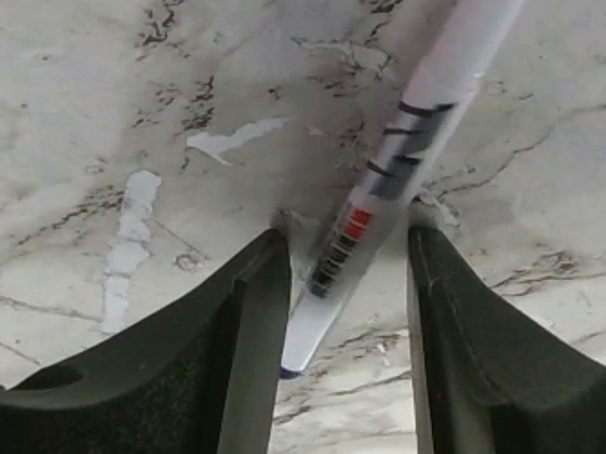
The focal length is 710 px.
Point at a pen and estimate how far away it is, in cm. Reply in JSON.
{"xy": [443, 84], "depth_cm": 11.6}
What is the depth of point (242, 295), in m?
0.10
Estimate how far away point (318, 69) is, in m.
0.12
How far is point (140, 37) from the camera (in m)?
0.11
